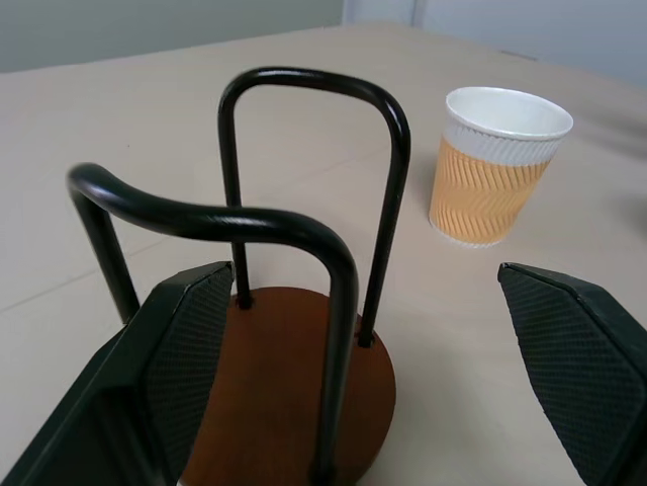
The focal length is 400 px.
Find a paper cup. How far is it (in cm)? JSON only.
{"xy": [503, 134], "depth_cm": 21.5}
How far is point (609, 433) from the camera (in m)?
0.064
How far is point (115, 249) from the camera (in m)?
0.099
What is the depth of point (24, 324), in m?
0.211
